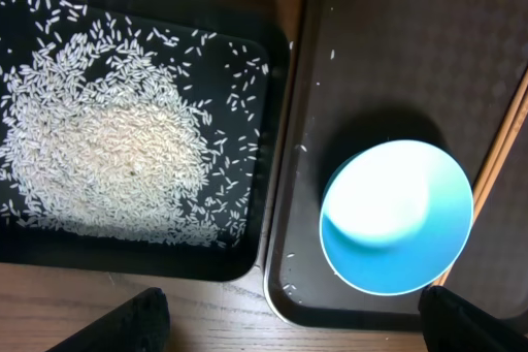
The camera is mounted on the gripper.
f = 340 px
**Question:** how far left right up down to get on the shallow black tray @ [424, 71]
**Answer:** right 108mm, then up 36mm

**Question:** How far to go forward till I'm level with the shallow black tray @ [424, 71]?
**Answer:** about 215mm

